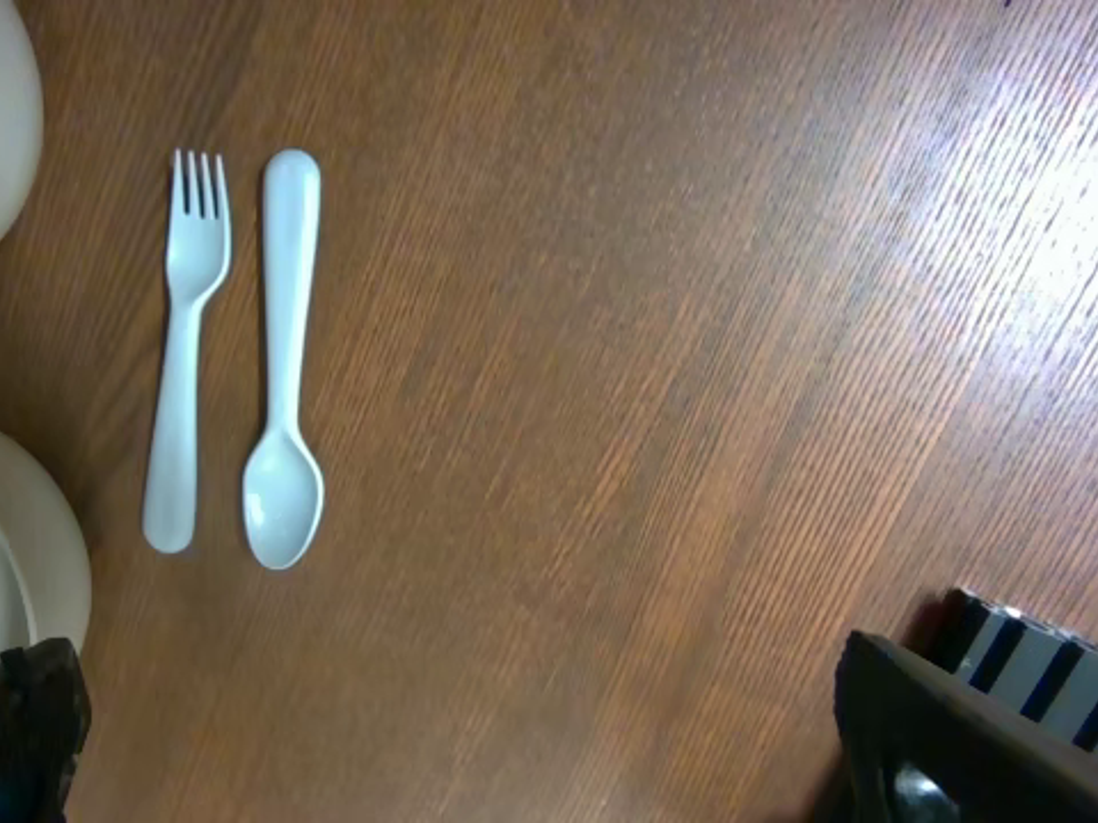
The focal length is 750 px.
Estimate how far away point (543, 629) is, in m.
0.300
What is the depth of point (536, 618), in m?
0.299
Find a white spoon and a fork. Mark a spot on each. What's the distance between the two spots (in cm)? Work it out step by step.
White spoon: pixel (282, 476), depth ≈ 29.5 cm
Fork: pixel (197, 259), depth ≈ 28.8 cm
Offset across the image ≈ 9.1 cm
Depth offset = 29.5 - 28.8 = 0.7 cm
Distance = sqrt(offset across the image^2 + depth offset^2) = sqrt(9.1^2 + 0.7^2) = 9.1 cm
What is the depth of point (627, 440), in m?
0.283
